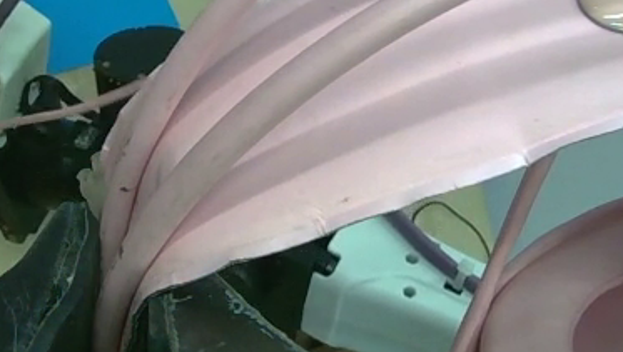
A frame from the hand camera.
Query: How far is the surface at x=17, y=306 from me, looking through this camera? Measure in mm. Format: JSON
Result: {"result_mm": 86}
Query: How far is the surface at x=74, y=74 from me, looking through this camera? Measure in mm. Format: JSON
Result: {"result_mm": 583}
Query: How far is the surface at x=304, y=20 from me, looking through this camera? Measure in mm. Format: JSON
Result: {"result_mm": 110}
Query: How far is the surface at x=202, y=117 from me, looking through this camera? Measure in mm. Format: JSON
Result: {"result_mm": 101}
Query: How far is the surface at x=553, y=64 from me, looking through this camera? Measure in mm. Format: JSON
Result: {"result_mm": 105}
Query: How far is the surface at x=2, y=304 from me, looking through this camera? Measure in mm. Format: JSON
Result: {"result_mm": 85}
